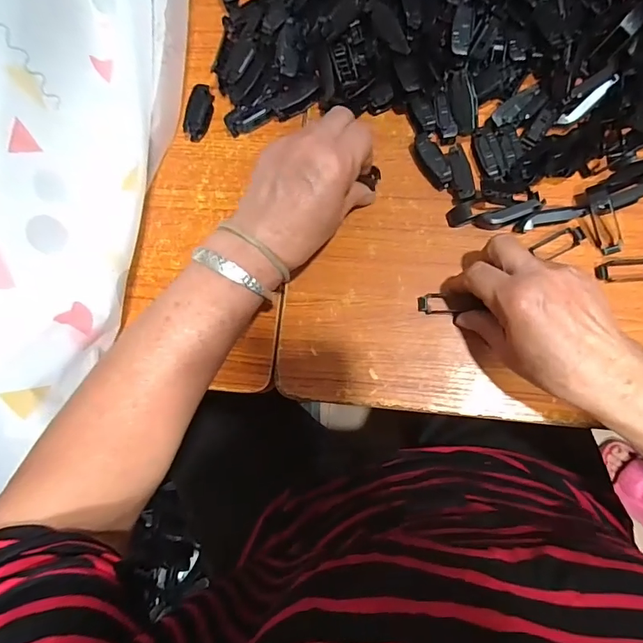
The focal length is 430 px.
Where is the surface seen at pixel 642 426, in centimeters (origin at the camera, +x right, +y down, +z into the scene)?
(19.1, 6.2, 24.1)

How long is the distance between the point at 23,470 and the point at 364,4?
0.412 metres

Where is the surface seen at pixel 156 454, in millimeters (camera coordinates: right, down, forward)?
(-108, 88, 292)

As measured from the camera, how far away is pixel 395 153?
379 millimetres

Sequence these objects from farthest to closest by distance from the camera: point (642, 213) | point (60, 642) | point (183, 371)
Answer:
1. point (642, 213)
2. point (183, 371)
3. point (60, 642)

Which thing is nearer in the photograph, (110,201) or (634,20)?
(634,20)

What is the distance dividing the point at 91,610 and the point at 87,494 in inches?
2.65

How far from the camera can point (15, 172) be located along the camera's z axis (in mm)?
346

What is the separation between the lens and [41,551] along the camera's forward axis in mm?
236

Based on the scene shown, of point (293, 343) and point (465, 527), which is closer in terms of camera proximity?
point (465, 527)

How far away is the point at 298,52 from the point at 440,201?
0.173 meters

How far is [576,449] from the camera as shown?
44.0 centimetres

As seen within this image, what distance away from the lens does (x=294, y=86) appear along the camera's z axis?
39.3cm

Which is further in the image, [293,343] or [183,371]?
[293,343]

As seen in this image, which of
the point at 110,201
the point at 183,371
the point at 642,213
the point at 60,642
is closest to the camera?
the point at 60,642

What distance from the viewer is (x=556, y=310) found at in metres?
0.257

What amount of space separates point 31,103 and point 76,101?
45mm

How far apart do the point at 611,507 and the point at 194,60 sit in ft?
1.995

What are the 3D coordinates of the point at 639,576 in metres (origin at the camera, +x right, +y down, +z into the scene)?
(0.166, 0.133, 0.211)

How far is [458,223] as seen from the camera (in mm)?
360

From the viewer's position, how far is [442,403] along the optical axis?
33.9 cm

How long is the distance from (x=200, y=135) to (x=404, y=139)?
0.188m

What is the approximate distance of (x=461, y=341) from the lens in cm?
34.5
